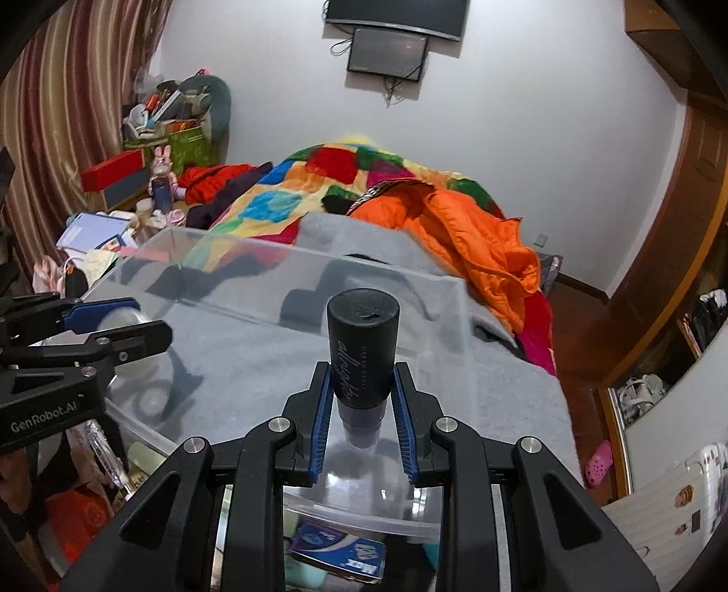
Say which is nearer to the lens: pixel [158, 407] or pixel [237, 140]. pixel [158, 407]
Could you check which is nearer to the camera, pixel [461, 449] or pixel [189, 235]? pixel [461, 449]
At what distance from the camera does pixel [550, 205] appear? approx. 143.0 centimetres
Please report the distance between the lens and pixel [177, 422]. approx. 15.3 centimetres
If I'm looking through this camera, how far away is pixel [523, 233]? approx. 161.7 centimetres
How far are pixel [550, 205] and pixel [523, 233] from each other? approx. 28.5 centimetres
